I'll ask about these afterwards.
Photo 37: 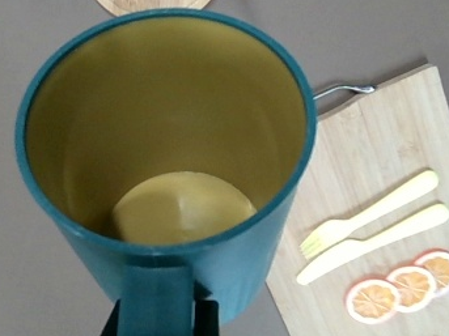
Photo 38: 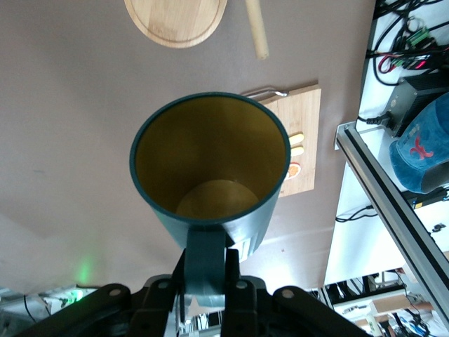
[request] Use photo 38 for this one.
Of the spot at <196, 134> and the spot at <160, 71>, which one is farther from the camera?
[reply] The spot at <160, 71>
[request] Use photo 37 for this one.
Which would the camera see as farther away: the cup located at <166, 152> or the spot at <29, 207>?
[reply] The spot at <29, 207>
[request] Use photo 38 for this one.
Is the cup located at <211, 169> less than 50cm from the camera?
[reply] Yes
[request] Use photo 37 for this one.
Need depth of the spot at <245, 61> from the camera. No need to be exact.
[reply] 15cm
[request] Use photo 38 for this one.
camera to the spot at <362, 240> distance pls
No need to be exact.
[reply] 114cm
